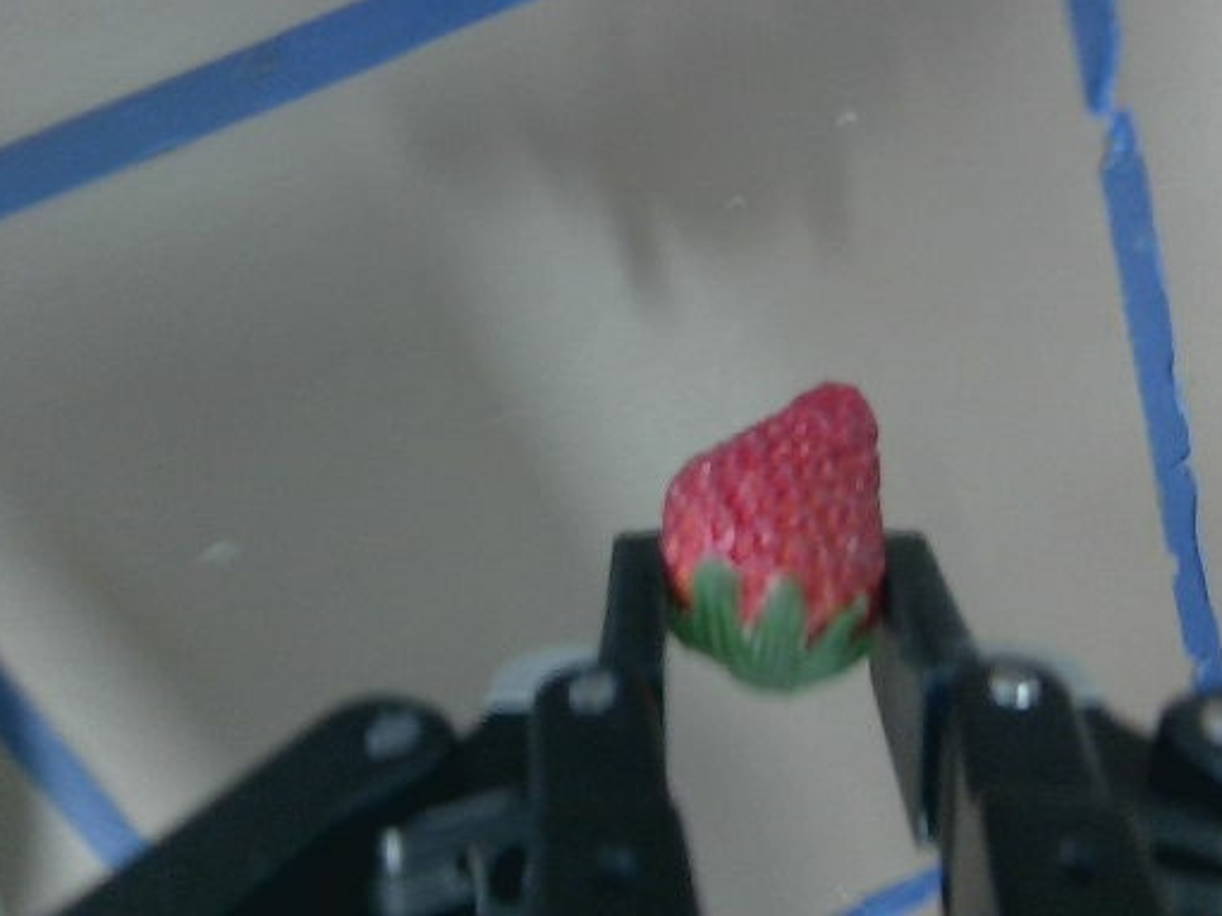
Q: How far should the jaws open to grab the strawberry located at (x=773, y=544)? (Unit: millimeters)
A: 28 millimeters
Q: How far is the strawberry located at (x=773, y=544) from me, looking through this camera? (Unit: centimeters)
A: 13.7 centimeters
